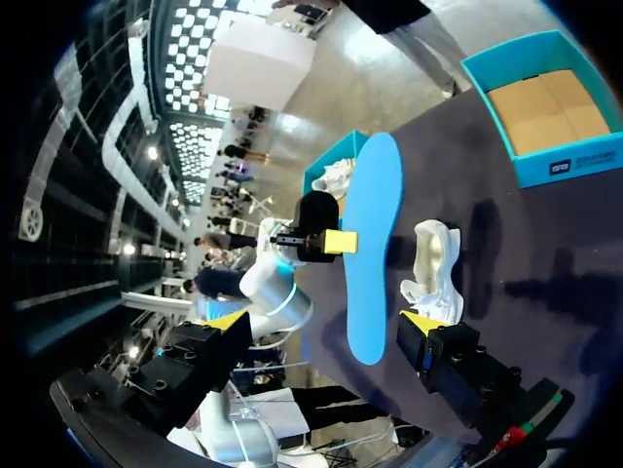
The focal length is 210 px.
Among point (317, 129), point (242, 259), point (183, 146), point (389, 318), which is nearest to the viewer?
point (389, 318)

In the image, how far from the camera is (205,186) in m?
6.177

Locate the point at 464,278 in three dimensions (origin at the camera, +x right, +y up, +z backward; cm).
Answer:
(32.9, -9.1, -39.7)

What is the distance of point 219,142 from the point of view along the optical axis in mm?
6118

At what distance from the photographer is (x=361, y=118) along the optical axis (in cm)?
208.8

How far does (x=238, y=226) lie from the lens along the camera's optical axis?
5.061m

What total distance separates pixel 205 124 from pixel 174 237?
4264 millimetres

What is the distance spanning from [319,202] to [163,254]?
8.026 m

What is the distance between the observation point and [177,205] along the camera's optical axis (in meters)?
6.110

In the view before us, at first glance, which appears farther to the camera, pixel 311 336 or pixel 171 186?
pixel 171 186

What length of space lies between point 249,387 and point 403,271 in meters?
3.596

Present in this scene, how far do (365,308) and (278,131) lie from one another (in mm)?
5984

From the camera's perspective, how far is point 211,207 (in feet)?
20.771

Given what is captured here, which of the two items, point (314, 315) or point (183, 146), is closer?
point (314, 315)

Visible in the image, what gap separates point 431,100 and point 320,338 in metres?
1.933

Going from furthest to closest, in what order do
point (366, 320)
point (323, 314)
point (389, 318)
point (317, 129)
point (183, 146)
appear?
point (183, 146) → point (317, 129) → point (323, 314) → point (389, 318) → point (366, 320)

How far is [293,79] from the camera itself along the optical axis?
4.231m

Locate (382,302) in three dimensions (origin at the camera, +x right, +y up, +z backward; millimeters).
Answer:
(55, -61, -188)

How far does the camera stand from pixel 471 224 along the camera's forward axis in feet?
1.299

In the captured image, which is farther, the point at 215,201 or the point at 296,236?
the point at 215,201

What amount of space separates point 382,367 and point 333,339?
0.284 m

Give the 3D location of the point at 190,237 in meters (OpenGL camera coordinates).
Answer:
(-4.946, 0.083, -6.350)

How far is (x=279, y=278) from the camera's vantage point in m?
0.423
